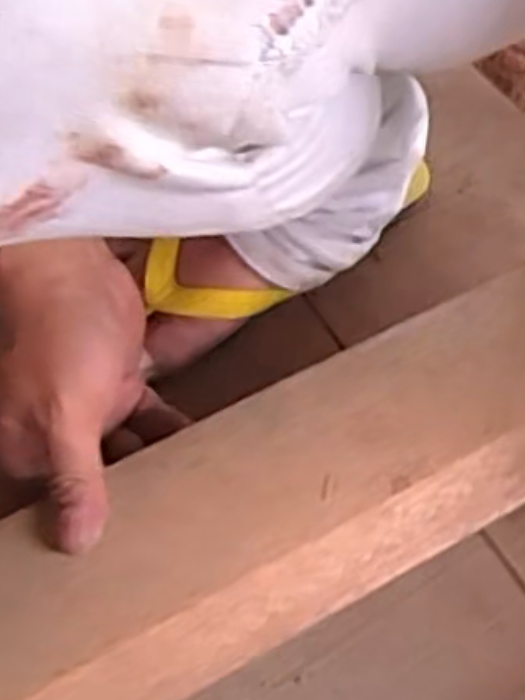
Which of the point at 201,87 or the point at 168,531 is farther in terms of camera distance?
the point at 168,531

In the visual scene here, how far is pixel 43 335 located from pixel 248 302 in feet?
0.463

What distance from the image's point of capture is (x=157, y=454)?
1.374 ft

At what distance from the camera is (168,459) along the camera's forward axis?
41.8 cm

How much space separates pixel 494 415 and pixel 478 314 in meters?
0.055

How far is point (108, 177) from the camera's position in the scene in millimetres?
217

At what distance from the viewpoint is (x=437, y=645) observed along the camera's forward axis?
444 millimetres

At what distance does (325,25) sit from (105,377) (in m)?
0.217

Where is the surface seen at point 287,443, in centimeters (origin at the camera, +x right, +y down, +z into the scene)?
(1.1, 4.0, 42.5)

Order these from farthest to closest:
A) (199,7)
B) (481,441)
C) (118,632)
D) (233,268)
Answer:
(233,268) > (481,441) > (118,632) > (199,7)

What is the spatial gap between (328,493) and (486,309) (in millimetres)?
124

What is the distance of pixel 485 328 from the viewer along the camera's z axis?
18.18 inches

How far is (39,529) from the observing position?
39.9 centimetres

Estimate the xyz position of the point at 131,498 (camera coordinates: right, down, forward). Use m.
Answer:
(-0.056, 0.062, 0.407)

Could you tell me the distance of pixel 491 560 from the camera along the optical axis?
46.0 centimetres

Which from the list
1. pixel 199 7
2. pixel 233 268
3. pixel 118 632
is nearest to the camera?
pixel 199 7

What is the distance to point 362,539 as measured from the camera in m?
0.418

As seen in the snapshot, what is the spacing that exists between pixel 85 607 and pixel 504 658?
0.623 ft

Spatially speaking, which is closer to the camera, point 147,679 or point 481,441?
point 147,679

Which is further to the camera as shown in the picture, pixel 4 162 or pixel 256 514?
pixel 256 514

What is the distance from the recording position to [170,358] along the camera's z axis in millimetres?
501

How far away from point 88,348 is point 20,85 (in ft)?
0.740

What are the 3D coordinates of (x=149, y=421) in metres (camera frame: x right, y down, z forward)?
(-0.055, 0.034, 0.464)
